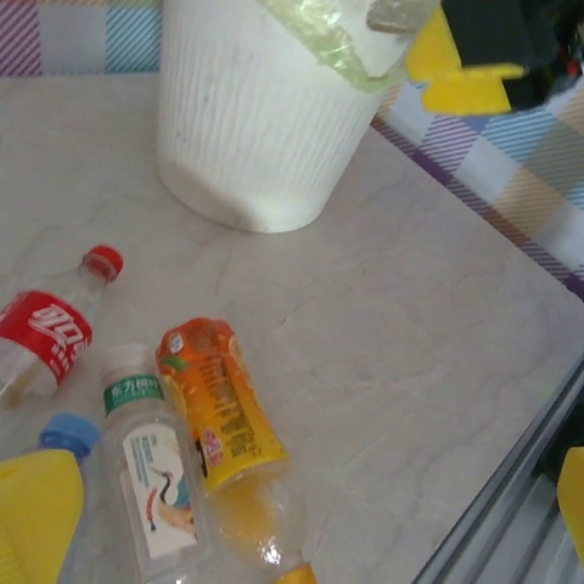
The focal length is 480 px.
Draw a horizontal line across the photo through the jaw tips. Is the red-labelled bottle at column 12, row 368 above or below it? above
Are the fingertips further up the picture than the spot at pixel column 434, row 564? yes
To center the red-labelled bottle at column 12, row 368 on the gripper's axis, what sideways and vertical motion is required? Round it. left 19 cm; down 10 cm
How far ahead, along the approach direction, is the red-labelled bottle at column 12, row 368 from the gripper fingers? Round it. 18 cm
